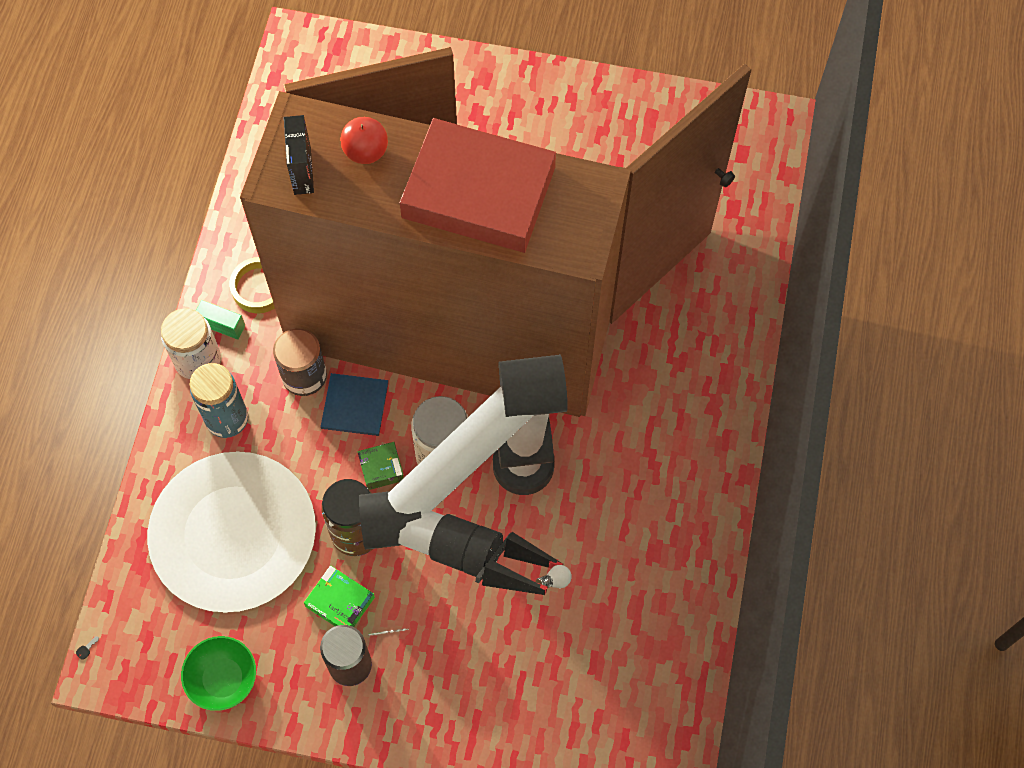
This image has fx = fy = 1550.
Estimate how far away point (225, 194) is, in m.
2.683
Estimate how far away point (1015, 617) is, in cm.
322.7
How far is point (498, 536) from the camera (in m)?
2.064
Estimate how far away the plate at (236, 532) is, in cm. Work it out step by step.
Real span ~ 26.0 cm
Edges: (148, 532), (314, 532)
Span in pixels = 314 - 148 = 166 px
Distance from the camera = focal length * real span / span in pixels = 1550 * 26.0 / 166 = 242.8 cm
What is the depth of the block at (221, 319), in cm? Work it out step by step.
Real span ~ 8.4 cm
Edges: (195, 310), (243, 328)
Span in pixels = sqrt((243 - 195)**2 + (328 - 310)**2) = 51 px
Distance from the camera = focal length * real span / span in pixels = 1550 * 8.4 / 51 = 255.3 cm
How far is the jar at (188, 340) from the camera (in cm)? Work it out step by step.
Real span ~ 9.7 cm
Edges: (174, 311), (201, 365)
Span in pixels = sqrt((201 - 174)**2 + (365 - 311)**2) = 60 px
Distance from the camera = focal length * real span / span in pixels = 1550 * 9.7 / 60 = 250.6 cm
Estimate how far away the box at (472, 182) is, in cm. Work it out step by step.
Real span ~ 18.0 cm
Edges: (414, 166), (542, 203)
Span in pixels = sqrt((542 - 414)**2 + (203 - 166)**2) = 133 px
Distance from the camera = focal length * real span / span in pixels = 1550 * 18.0 / 133 = 209.8 cm
